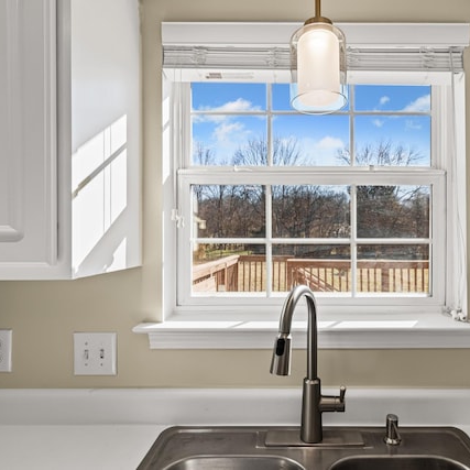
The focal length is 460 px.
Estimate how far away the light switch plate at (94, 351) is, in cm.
136.9
